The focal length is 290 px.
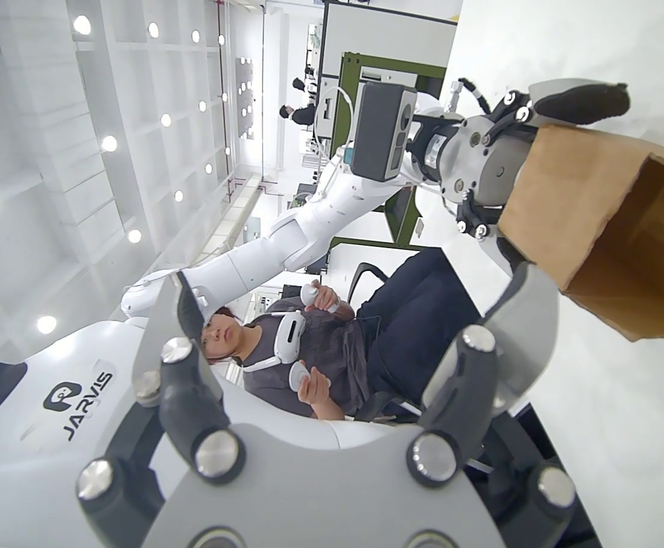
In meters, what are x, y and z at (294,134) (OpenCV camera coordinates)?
(-0.940, -3.226, 6.433)

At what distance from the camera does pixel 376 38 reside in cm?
136.0

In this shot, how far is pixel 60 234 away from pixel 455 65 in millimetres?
5278

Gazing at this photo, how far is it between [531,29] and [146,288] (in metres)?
0.66

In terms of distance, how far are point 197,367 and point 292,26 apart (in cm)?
745.2

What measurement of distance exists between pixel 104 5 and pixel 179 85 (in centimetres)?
177.1

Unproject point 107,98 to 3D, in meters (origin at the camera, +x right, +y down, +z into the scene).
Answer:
(-3.439, -2.658, 4.018)

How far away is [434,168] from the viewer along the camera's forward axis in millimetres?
271

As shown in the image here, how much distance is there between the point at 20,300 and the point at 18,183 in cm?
146.7

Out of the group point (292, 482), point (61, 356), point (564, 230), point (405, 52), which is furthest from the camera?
point (405, 52)

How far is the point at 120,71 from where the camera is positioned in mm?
4101

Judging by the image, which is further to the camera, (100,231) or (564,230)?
(100,231)

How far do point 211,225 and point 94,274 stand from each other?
105.58 inches

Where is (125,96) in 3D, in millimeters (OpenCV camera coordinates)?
(-3360, -2862, 4290)

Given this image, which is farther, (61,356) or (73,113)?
(73,113)

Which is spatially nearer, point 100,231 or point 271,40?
point 100,231

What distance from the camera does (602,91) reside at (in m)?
0.14

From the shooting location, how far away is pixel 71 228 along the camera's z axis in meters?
3.89

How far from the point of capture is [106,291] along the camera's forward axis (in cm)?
447.0

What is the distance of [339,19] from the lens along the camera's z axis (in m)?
1.34

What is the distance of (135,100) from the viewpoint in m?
4.47

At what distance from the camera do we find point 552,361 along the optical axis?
258mm

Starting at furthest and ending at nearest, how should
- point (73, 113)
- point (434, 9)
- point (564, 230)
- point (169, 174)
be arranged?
1. point (169, 174)
2. point (73, 113)
3. point (434, 9)
4. point (564, 230)
